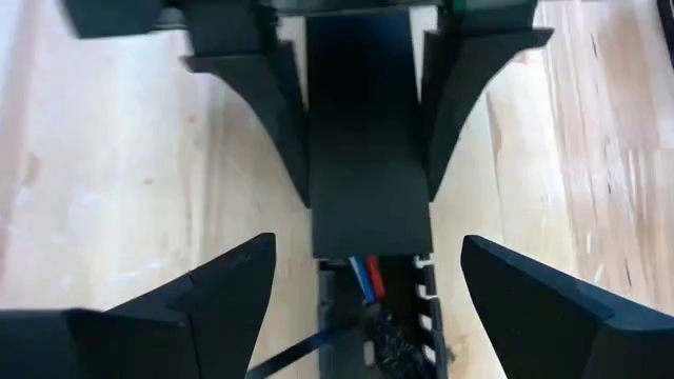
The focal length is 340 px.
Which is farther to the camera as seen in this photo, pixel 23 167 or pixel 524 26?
pixel 23 167

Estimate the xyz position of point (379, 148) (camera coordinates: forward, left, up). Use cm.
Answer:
(14.5, -1.7, 1.9)

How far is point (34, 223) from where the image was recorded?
17.3 cm

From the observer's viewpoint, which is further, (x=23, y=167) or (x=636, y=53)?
(x=636, y=53)

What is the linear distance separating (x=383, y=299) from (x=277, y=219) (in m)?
0.071

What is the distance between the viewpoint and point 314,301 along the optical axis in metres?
0.181

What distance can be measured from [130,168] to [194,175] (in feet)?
0.112

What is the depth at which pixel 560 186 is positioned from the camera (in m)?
0.208

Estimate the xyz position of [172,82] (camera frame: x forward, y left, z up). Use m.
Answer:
(0.194, 0.096, 0.063)

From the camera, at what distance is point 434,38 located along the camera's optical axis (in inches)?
5.15

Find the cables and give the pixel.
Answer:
(369,279)

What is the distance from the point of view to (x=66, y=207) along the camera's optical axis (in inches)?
6.94

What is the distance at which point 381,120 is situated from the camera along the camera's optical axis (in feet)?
0.481

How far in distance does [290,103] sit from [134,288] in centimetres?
12.7

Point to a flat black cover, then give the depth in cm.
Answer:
[369, 158], 14.4 cm

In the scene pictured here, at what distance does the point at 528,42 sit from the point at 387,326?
0.125 meters

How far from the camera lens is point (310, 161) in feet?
0.475

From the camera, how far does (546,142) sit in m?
0.211

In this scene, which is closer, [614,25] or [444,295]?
[444,295]
